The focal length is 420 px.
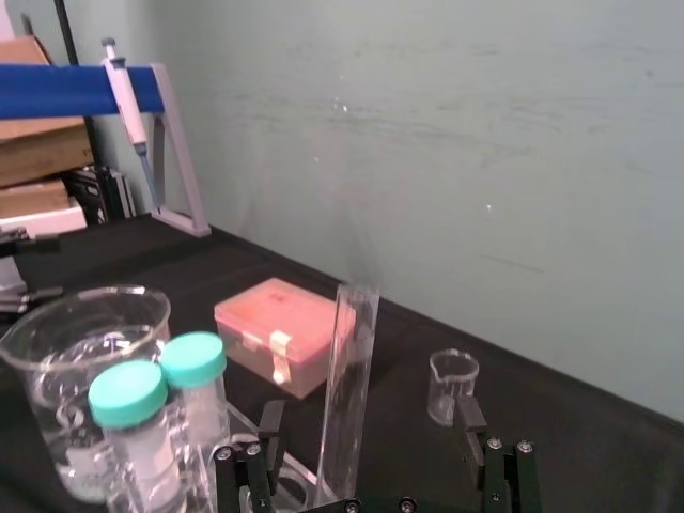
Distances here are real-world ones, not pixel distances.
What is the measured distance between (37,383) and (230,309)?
184 millimetres

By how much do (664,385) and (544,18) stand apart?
21.45 inches

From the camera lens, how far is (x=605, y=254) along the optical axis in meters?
0.603

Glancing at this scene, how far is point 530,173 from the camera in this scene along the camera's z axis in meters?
0.638

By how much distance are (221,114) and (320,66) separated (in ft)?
1.297

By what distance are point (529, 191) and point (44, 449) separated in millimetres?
663

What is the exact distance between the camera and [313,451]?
0.324 m

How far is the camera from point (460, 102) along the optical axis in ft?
2.219

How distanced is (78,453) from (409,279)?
0.682 metres

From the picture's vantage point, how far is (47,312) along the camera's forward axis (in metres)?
0.286

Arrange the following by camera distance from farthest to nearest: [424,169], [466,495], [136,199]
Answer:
[136,199]
[424,169]
[466,495]

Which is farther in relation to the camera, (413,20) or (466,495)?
(413,20)

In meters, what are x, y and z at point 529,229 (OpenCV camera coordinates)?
(0.291, -0.054, 0.666)

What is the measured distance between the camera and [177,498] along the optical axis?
0.236 meters

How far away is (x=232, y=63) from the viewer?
1.024 meters

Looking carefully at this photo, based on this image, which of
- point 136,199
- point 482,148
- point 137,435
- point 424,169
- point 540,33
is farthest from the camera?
point 136,199

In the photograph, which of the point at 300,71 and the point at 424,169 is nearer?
the point at 424,169

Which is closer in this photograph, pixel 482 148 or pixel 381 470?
pixel 381 470

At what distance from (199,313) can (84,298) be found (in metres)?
0.204

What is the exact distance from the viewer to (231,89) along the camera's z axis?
105.9 cm

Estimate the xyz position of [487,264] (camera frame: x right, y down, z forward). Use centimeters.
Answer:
(24.8, 0.2, 73.6)

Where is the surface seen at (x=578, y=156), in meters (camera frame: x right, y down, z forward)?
(0.326, -0.150, 0.586)

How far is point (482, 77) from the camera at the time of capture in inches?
25.19
